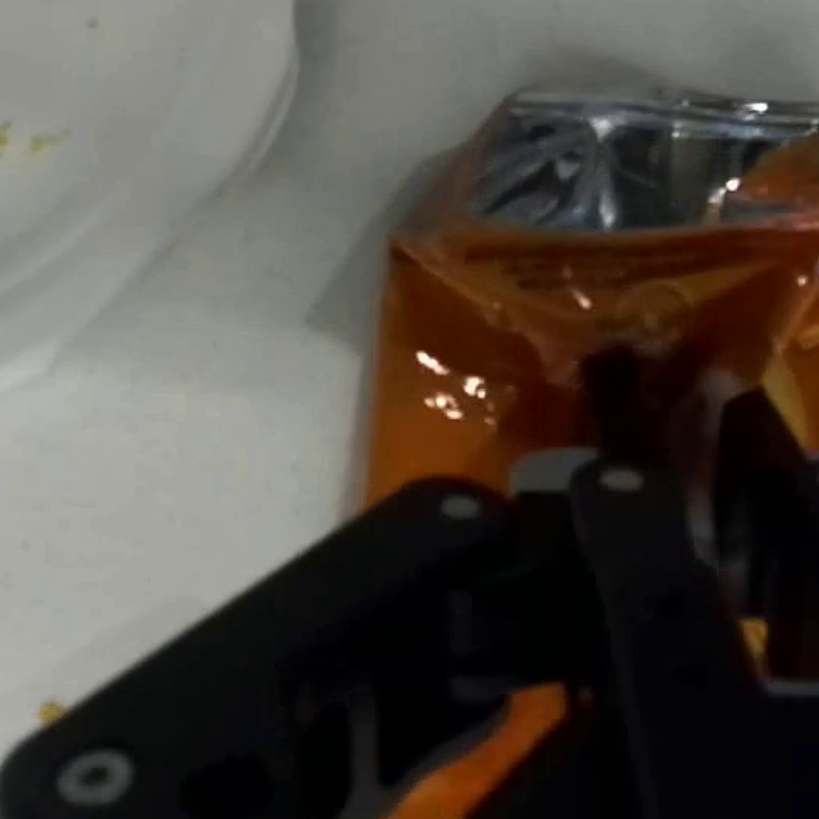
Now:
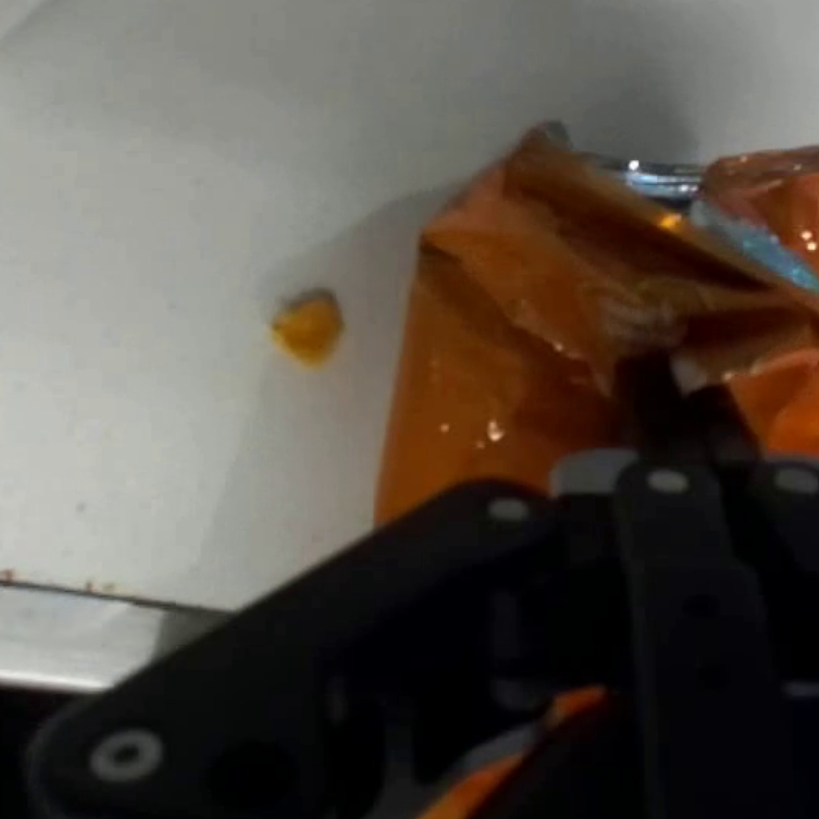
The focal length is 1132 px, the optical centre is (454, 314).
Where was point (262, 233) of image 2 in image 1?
hidden
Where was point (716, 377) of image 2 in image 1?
moved
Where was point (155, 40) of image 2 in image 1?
[244, 315]
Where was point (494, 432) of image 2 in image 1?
hidden
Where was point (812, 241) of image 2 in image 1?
moved
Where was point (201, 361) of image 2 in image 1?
hidden
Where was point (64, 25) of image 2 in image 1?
[141, 308]
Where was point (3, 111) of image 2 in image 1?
[73, 412]
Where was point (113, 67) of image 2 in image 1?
[198, 349]
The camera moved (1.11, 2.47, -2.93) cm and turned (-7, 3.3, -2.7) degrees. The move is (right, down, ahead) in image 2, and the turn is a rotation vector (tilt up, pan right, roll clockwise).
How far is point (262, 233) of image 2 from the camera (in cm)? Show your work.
Match in image 1: hidden, so can't triangulate
Depth by eye ≈ 20.4 cm
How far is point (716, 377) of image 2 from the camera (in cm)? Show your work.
Match in image 1: it moved, so can't triangulate
Depth by eye ≈ 15.4 cm
